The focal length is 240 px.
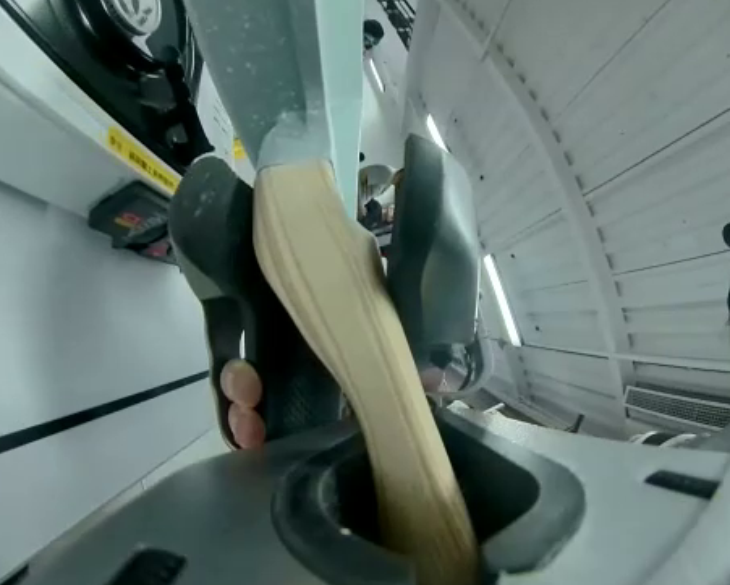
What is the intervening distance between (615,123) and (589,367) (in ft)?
7.603

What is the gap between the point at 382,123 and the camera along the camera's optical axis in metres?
4.162

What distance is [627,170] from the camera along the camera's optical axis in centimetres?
98.6

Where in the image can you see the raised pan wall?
(267, 26)

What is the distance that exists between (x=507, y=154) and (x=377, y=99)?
329.9 centimetres

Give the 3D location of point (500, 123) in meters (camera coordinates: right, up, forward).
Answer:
(1.423, 1.903, 2.112)

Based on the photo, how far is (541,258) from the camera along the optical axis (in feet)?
7.379

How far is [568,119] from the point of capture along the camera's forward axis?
4.239 feet

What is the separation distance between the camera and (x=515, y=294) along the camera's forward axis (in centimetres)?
295.8

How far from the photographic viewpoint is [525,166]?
6.613 feet

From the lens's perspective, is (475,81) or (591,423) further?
(475,81)

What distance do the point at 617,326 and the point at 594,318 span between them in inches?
15.17

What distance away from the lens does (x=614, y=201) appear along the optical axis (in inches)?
46.44

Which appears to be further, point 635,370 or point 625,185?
point 635,370

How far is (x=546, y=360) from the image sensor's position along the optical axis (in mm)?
2602

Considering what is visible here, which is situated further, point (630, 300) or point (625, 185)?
point (630, 300)

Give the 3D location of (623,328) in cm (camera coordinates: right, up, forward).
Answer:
(210.9, -31.1, 132.1)

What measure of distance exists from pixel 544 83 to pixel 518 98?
0.274m
